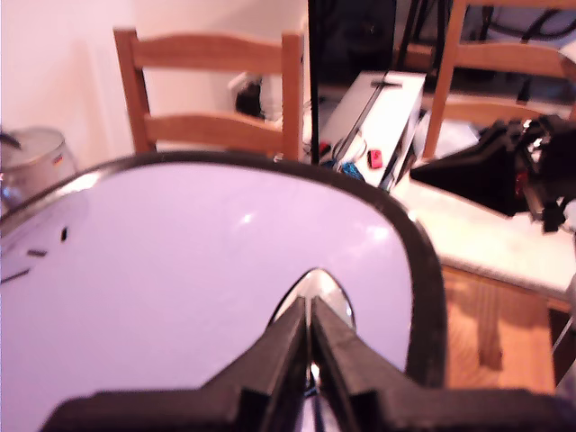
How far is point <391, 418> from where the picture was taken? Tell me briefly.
The distance between the lens and point <391, 418> is 0.052 meters.
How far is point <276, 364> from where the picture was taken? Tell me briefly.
The distance between the lens and point <276, 364> is 0.088 meters.
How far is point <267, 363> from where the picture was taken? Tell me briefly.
The distance between the lens and point <267, 363> is 0.089 meters.
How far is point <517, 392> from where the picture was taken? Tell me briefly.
The distance between the lens and point <517, 392> is 0.056 meters.
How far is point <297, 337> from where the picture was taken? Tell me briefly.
The distance between the lens and point <297, 337> is 0.103 meters.
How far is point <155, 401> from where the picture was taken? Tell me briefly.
The distance between the lens and point <155, 401> is 0.056 meters.
